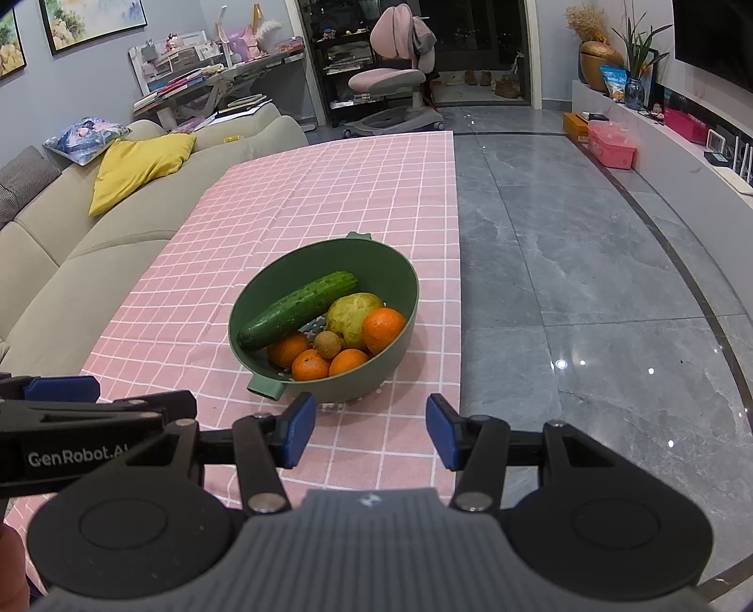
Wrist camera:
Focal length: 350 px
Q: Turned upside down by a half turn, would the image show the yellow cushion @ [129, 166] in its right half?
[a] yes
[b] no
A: [a]
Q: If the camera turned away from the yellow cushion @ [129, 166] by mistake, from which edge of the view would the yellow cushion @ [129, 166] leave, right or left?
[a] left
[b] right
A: [a]
